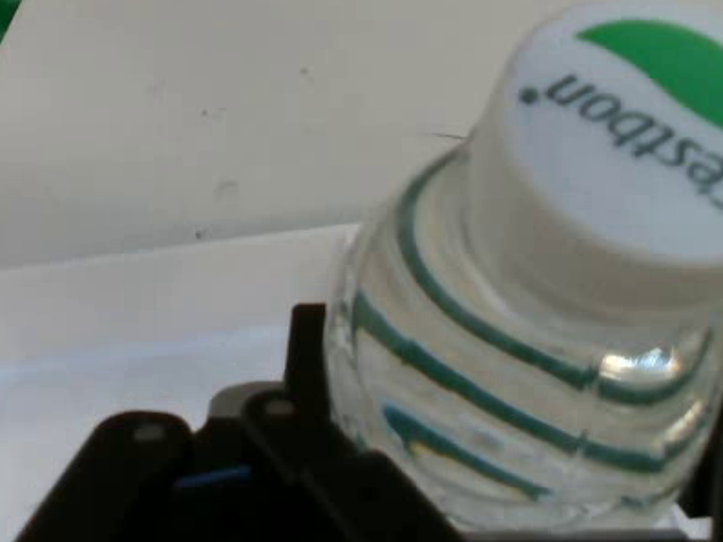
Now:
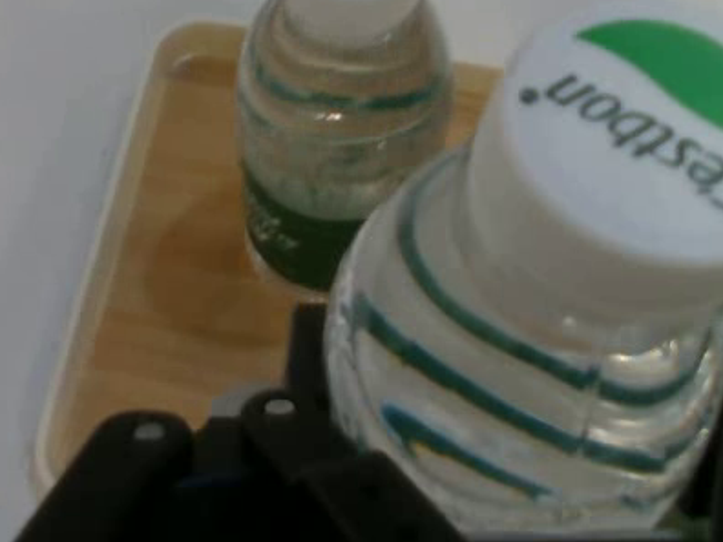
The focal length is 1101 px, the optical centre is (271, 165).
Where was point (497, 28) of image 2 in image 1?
out of view
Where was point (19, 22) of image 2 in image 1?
out of view
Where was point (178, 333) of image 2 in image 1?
out of view
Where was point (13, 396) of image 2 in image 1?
out of view
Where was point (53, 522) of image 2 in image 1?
on the gripper
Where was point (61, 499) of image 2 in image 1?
on the gripper
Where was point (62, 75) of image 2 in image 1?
out of view
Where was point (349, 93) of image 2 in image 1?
out of view
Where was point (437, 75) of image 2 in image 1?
out of view
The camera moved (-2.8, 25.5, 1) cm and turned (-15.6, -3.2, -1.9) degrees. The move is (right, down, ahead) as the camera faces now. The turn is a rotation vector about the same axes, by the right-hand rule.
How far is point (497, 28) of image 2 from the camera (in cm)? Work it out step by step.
In image 1: out of view, so can't triangulate
Estimated depth ≈ 44.7 cm
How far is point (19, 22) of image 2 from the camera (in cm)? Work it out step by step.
In image 1: out of view, so can't triangulate
Estimated depth ≈ 45.3 cm
